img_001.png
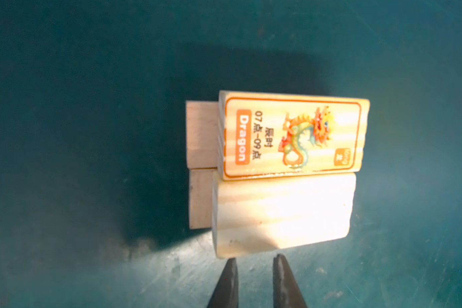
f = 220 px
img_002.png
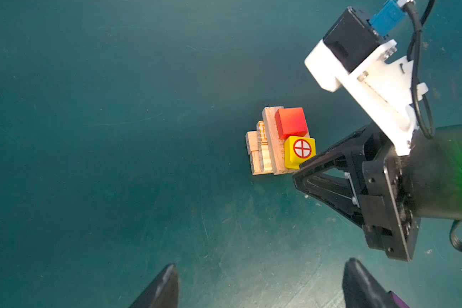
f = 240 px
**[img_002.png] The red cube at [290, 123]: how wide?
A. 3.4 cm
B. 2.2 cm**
A

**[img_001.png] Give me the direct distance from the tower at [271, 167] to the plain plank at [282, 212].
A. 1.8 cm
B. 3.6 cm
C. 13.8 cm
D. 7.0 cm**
A

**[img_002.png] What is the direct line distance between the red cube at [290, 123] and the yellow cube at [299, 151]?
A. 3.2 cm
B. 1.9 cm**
A

